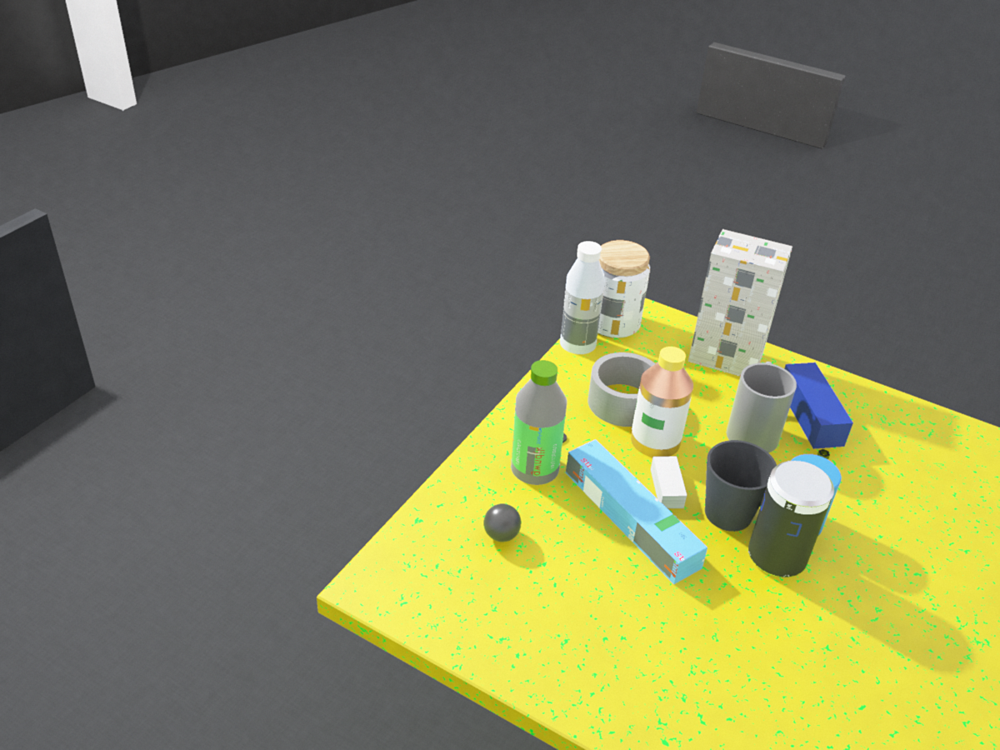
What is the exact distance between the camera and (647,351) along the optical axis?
1397 mm

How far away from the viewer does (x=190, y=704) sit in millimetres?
1671

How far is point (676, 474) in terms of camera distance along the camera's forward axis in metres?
1.181

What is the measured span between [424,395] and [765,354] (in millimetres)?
1057

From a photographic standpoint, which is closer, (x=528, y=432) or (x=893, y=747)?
(x=893, y=747)

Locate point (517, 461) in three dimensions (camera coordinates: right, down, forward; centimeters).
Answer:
(2.0, 10.2, 117.9)

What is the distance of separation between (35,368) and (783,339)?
1.758 meters

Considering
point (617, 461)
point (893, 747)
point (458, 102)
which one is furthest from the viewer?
point (458, 102)

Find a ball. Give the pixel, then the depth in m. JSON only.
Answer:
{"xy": [502, 522], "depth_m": 1.089}

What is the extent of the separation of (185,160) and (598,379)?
2251mm

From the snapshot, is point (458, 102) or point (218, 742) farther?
point (458, 102)

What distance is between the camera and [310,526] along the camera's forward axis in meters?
1.984

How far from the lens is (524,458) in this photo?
3.825ft

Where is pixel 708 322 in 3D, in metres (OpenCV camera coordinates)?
(0.279, -0.071, 1.331)

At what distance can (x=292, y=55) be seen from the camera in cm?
377.2

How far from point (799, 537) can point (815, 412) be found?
249 millimetres

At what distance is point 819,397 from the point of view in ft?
4.178

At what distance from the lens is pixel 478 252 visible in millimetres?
2781
